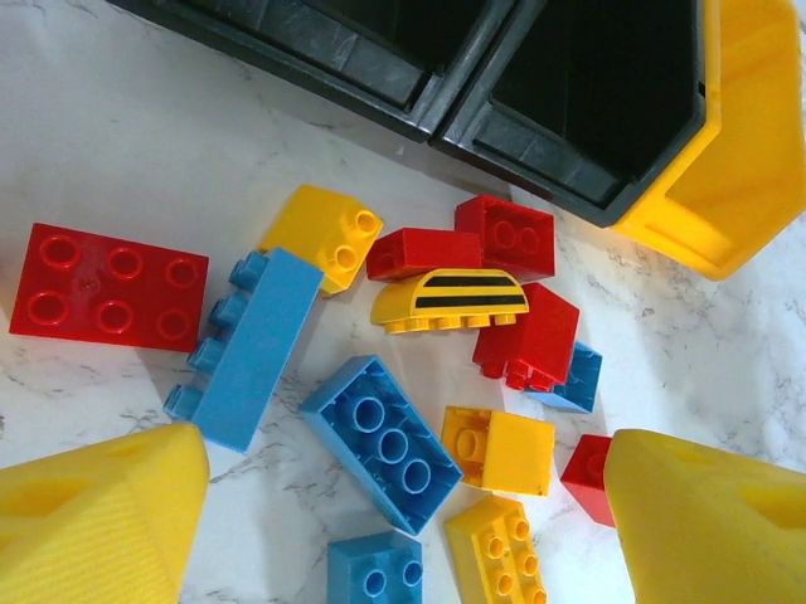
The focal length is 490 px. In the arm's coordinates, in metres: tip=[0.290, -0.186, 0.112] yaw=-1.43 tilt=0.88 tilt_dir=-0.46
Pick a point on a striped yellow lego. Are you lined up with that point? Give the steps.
Striped yellow lego: at (443, 298)
Going straight down, the gripper lands at: (248, 418)
Gap right in the picture ≈ 0.064 m
Gap up in the picture ≈ 0.046 m
Picture right, in the arm's axes = (cos(yaw), sin(yaw)) = (cos(-1.43), sin(-1.43)) = (0.140, -0.990)
Picture up, in the arm's axes = (-sin(yaw), cos(yaw)) = (0.990, 0.140)
Move = gap right · picture right + gap up · picture up = 0.064 · (0.140, -0.990) + 0.046 · (0.990, 0.140) = (0.054, -0.057) m
Target = tip + move = (0.290, -0.186) + (0.054, -0.057) = (0.344, -0.243) m
Length of the move = √(0.054² + (-0.057)²) = 0.079 m
Lined up (within 0.02 m)? 0.079 ≥ 0.02, so no
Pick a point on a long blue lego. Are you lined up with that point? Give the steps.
Long blue lego: at (362, 415)
Going straight down, the gripper lands at: (248, 418)
Gap right in the picture ≈ 0.038 m
Gap up in the picture ≈ 0.001 m
Picture right, in the arm's axes = (cos(yaw), sin(yaw)) = (cos(-1.43), sin(-1.43)) = (0.140, -0.990)
Picture up, in the arm's axes = (-sin(yaw), cos(yaw)) = (0.990, 0.140)
Move = gap right · picture right + gap up · picture up = 0.038 · (0.140, -0.990) + 0.001 · (0.990, 0.140) = (0.006, -0.037) m
Target = tip + move = (0.290, -0.186) + (0.006, -0.037) = (0.296, -0.223) m
Length of the move = √(0.006² + (-0.037)²) = 0.037 m
Lined up (within 0.02 m)? 0.037 ≥ 0.02, so no
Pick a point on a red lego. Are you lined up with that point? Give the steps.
Red lego: at (91, 288)
Going straight down, the gripper lands at: (248, 418)
Gap right in the picture ≈ -0.054 m
Gap up in the picture ≈ 0.039 m
Picture right, in the arm's axes = (cos(yaw), sin(yaw)) = (cos(-1.43), sin(-1.43)) = (0.140, -0.990)
Picture up, in the arm's axes = (-sin(yaw), cos(yaw)) = (0.990, 0.140)
Move = gap right · picture right + gap up · picture up = -0.054 · (0.140, -0.990) + 0.039 · (0.990, 0.140) = (0.031, 0.059) m
Target = tip + move = (0.290, -0.186) + (0.031, 0.059) = (0.321, -0.127) m
Length of the move = √(0.031² + 0.059²) = 0.067 m
Lined up (within 0.02 m)? 0.067 ≥ 0.02, so no
